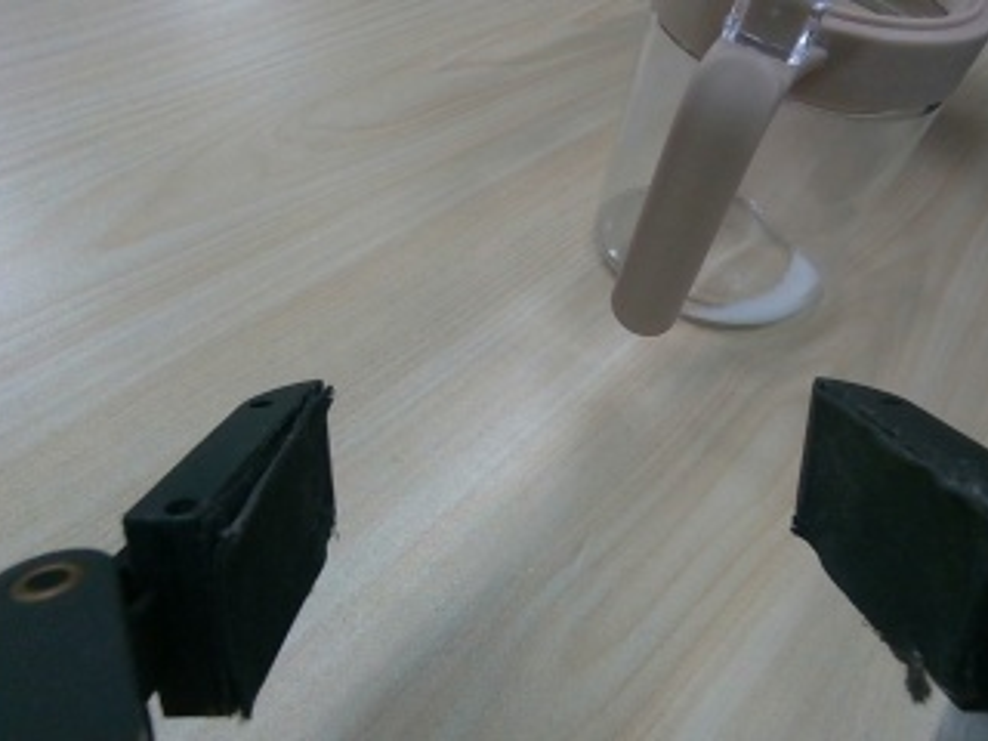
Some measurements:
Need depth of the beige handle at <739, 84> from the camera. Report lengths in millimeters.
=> 129 mm
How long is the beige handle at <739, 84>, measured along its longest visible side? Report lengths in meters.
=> 0.07 m
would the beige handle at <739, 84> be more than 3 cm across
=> nope
